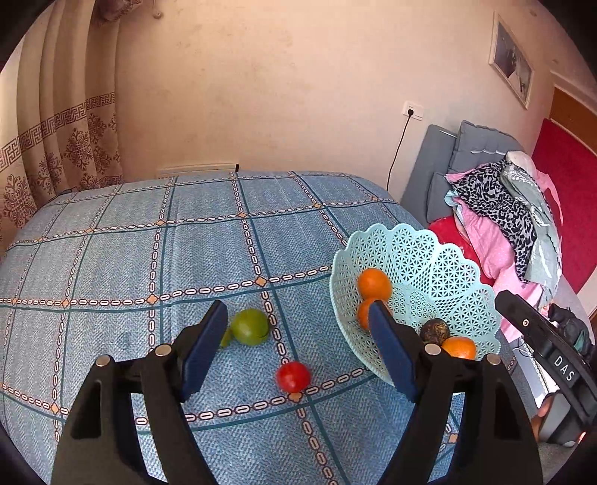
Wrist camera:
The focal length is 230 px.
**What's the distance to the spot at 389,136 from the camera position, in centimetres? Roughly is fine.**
The depth is 116 cm.

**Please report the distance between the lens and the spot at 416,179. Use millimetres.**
Estimated at 1350 mm.

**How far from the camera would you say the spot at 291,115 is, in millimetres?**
It's roughly 953 mm from the lens.

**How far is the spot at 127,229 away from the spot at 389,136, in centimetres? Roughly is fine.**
They're about 134 cm apart.

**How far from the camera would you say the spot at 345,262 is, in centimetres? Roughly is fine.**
Around 24 cm.

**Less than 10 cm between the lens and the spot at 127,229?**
No

